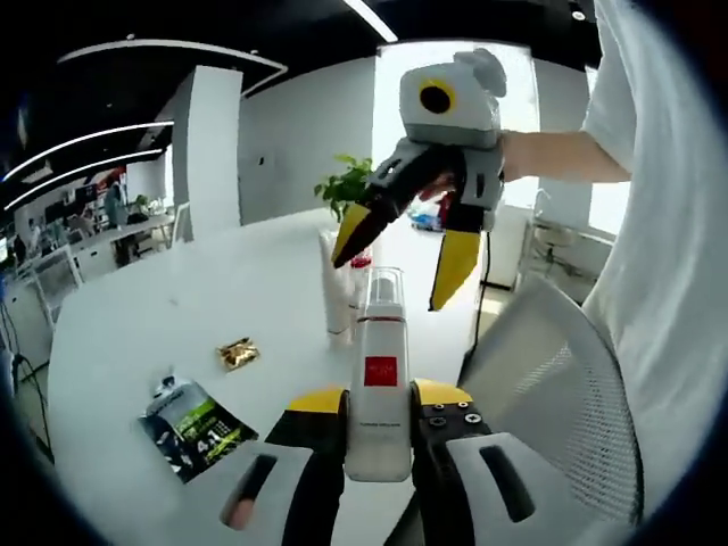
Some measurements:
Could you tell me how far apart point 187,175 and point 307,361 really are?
about 9.2ft
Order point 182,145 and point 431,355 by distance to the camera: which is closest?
point 431,355
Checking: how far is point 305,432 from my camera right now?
about 0.2ft
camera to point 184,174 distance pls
about 6.5ft
